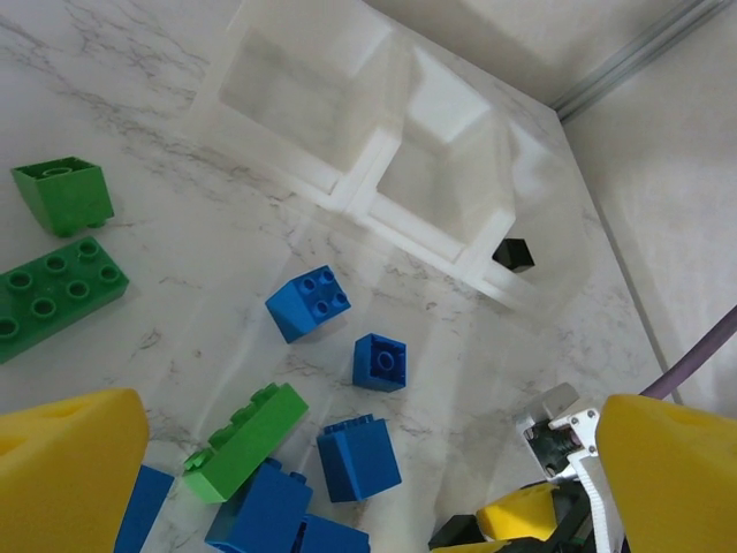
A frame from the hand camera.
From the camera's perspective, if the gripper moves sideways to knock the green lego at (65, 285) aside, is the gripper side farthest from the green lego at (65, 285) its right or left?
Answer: Right
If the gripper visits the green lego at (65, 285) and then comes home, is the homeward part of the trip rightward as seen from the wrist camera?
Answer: Yes
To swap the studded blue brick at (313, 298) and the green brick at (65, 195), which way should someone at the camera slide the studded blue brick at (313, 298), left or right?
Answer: Left
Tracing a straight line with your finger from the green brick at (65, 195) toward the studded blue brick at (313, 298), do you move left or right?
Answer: Right
